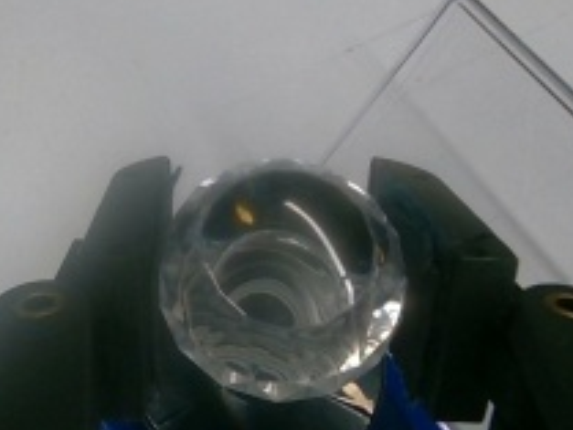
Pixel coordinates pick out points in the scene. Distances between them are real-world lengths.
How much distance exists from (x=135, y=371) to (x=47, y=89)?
0.172 m

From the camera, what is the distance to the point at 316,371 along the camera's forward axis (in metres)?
0.082

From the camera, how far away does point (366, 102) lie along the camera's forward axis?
24.2 centimetres

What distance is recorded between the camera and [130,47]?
0.234 m

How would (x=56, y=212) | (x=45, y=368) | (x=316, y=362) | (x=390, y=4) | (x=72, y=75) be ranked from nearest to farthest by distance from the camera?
(x=45, y=368), (x=316, y=362), (x=56, y=212), (x=72, y=75), (x=390, y=4)

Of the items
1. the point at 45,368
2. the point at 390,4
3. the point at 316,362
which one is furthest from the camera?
the point at 390,4

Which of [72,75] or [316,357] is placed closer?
[316,357]

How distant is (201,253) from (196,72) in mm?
162

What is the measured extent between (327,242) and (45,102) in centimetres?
16.7

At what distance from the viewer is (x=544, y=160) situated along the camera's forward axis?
241mm

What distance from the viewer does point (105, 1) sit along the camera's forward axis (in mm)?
244

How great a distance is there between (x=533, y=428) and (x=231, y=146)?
166 mm

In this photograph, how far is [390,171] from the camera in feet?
0.329

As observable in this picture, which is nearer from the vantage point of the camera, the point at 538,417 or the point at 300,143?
the point at 538,417

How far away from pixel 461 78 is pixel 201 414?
0.204m

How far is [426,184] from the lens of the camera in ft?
0.318

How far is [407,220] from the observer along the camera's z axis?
0.091 m

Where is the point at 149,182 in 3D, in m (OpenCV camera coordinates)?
(-0.022, -0.005, 0.095)

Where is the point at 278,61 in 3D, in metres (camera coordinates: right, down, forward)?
(-0.004, -0.063, 0.244)

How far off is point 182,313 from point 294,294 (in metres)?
0.017

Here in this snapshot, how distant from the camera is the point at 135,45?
0.236 m

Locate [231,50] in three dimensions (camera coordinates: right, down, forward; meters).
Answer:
(-0.023, -0.068, 0.242)

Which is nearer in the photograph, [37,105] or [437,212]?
[437,212]
